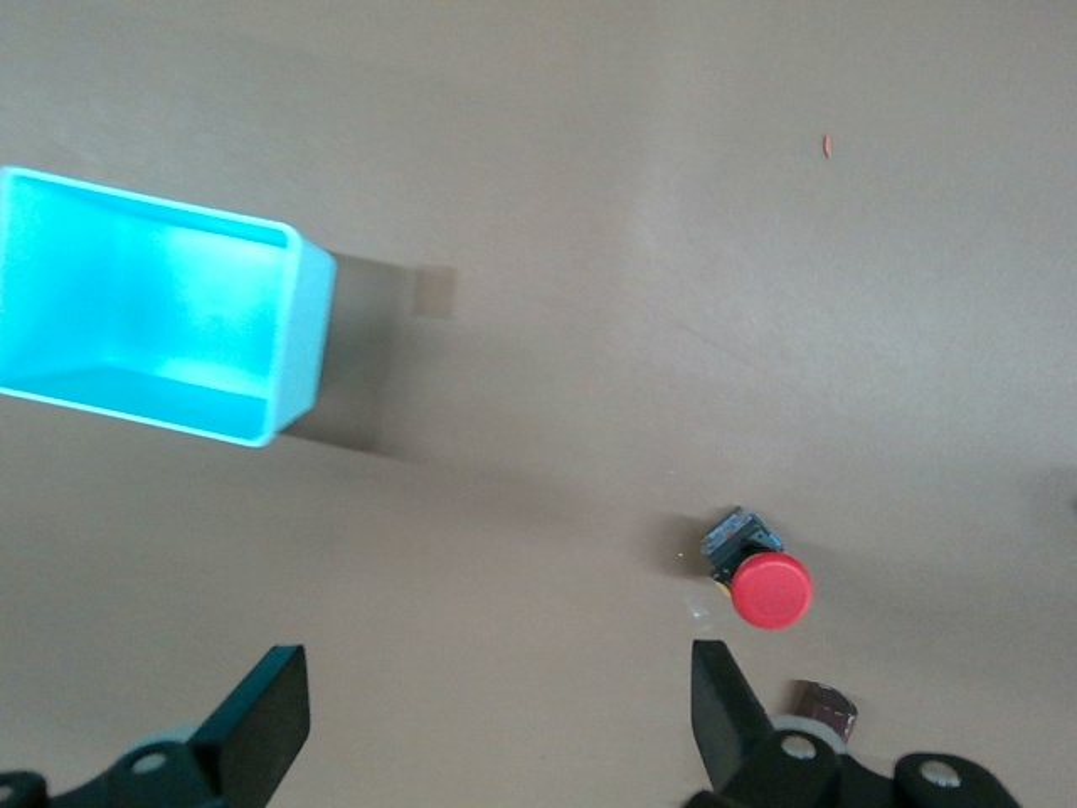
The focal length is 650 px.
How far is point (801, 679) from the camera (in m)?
0.396
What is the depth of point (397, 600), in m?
0.399
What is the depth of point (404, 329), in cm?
37.5
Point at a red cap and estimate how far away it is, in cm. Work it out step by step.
Location: (771, 581)
Edges: (731, 590), (811, 590)
Span in pixels = 811 - 731 = 80 px
True span ≈ 3.8 cm
Depth = focal length * true span / span in pixels = 650 * 3.8 / 80 = 30.9 cm
